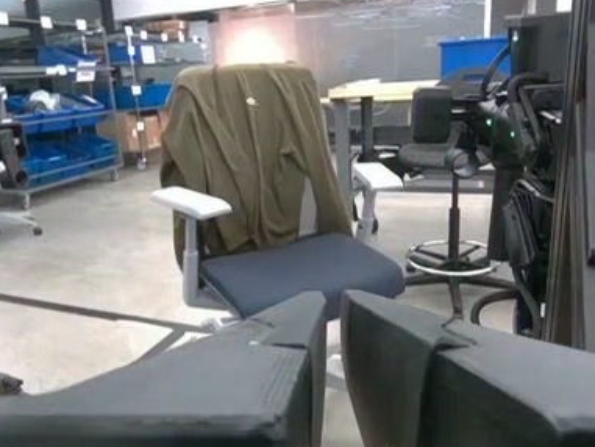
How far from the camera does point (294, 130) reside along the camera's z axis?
1635mm

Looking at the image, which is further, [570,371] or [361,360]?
[361,360]

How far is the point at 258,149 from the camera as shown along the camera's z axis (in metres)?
1.613

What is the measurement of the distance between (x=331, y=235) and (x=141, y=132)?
4920 millimetres

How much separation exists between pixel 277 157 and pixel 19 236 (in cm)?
341.2

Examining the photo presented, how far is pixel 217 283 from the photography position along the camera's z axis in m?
1.472

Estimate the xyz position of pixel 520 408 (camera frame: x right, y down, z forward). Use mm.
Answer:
(21, 17, 47)

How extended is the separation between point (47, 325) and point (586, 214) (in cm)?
286.7

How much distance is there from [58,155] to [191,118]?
15.177ft

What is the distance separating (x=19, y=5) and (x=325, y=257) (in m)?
5.007

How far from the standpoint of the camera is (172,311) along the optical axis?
2.662 m

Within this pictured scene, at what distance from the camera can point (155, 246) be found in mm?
3714

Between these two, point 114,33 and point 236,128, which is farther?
point 114,33

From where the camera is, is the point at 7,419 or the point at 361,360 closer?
the point at 7,419

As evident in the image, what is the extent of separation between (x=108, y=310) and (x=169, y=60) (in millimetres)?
3911

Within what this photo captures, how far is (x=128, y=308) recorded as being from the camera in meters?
2.713

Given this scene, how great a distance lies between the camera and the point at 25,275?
3279 mm

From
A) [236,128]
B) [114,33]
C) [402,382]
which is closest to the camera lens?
[402,382]

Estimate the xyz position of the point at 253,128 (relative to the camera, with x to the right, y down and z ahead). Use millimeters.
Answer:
(-140, -299, 1605)

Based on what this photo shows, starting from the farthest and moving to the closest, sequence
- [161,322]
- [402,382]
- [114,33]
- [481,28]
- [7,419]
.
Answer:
[114,33] → [481,28] → [161,322] → [402,382] → [7,419]

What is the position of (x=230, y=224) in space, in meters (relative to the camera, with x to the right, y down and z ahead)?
(-0.217, 0.003, 1.629)

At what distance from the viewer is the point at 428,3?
14.889ft

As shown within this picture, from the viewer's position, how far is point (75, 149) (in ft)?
18.643
